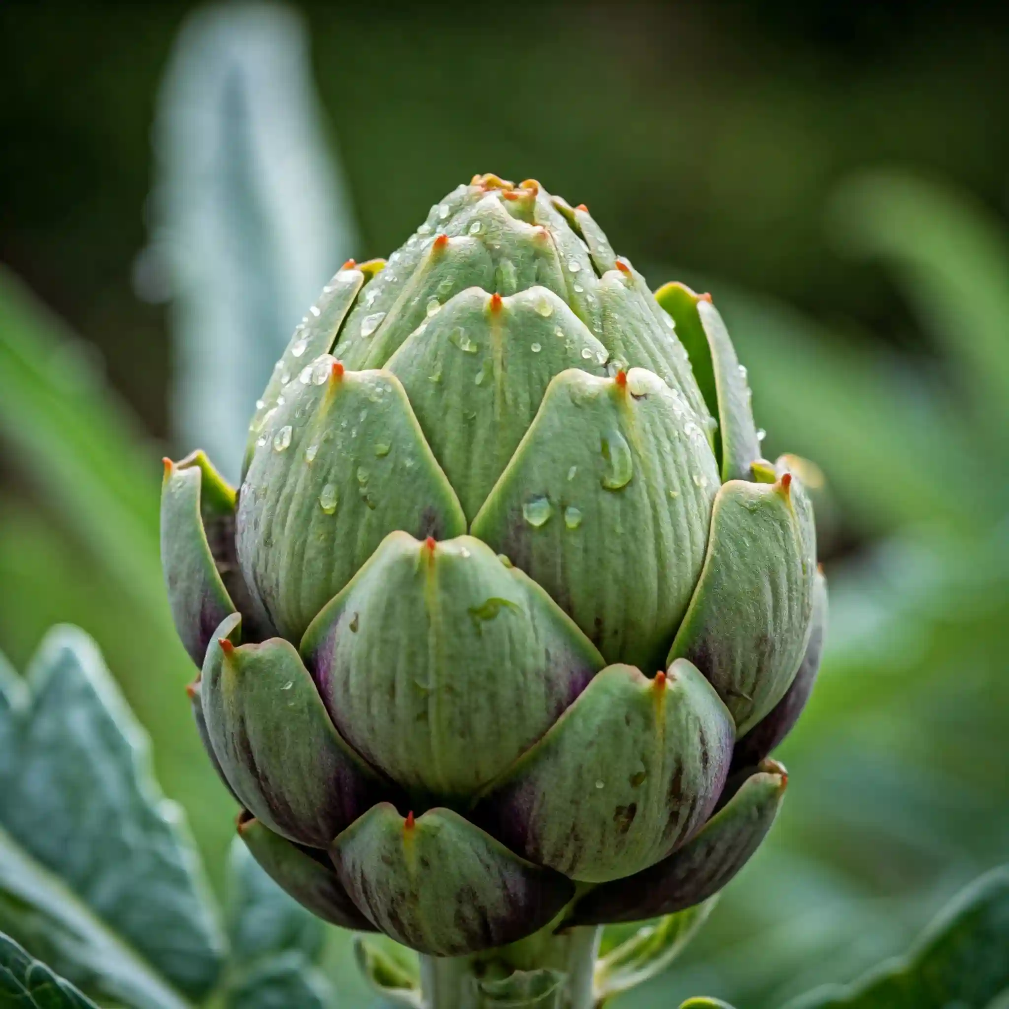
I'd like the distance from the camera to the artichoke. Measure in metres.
0.267 m
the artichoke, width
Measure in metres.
0.088 m
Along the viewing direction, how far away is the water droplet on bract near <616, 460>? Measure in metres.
0.276 m
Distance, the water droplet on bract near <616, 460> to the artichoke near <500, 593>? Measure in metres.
0.025 m
